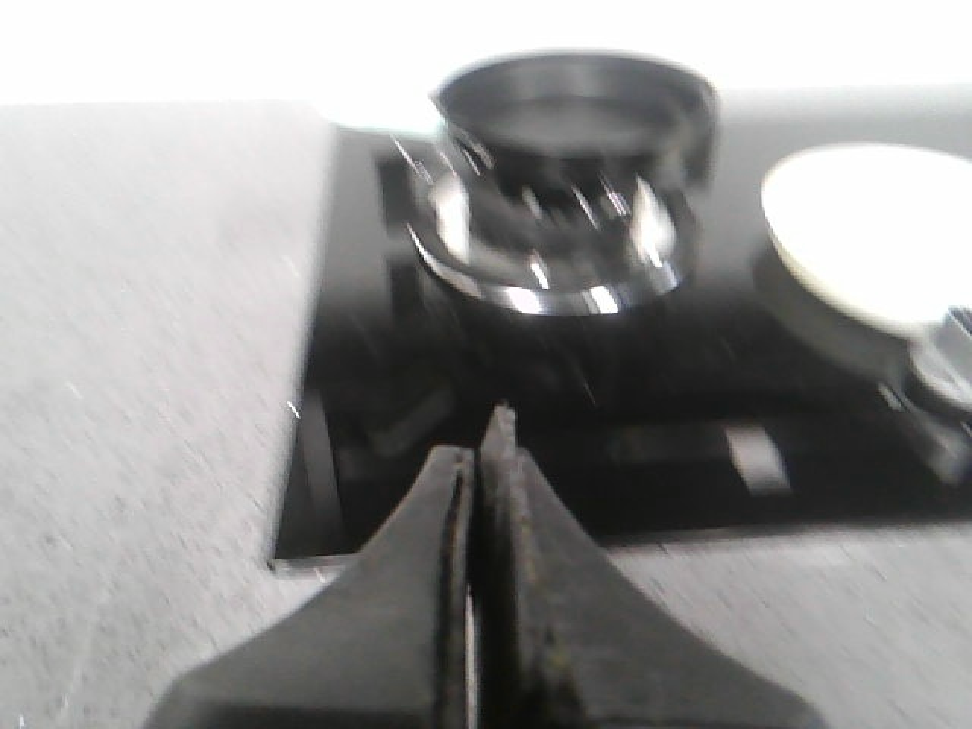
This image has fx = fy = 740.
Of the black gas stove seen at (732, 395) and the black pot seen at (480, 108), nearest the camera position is the black gas stove.
